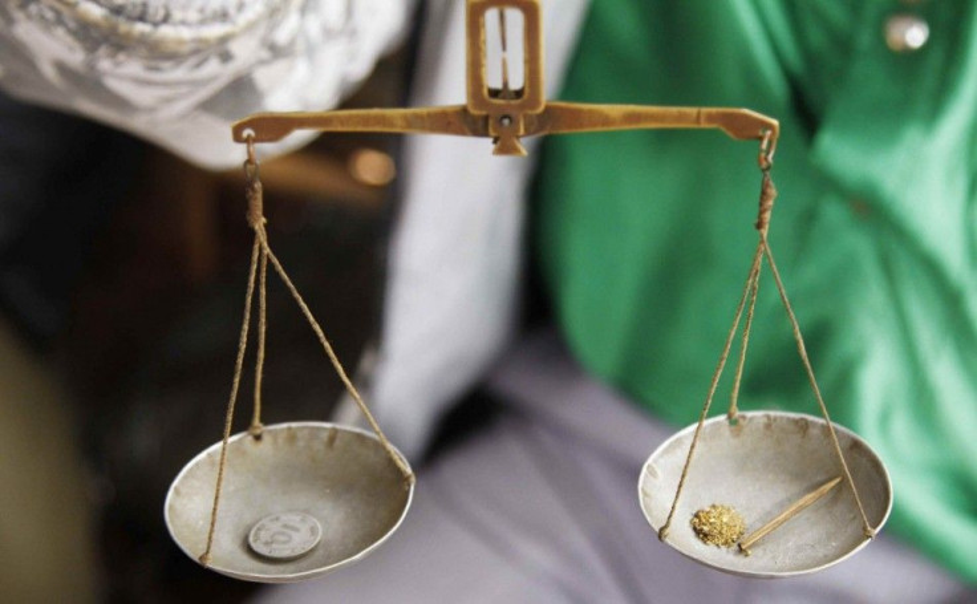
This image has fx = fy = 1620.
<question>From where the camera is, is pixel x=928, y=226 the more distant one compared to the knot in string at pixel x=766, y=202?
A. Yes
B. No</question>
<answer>A</answer>
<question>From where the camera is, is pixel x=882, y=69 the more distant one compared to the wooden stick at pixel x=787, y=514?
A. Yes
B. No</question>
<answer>A</answer>
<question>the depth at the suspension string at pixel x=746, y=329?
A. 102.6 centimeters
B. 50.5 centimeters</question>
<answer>B</answer>
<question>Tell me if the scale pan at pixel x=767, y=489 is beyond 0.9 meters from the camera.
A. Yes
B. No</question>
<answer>B</answer>
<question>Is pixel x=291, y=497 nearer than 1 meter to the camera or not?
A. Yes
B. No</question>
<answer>A</answer>
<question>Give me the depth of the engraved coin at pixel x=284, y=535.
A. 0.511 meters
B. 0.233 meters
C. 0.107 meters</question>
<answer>A</answer>
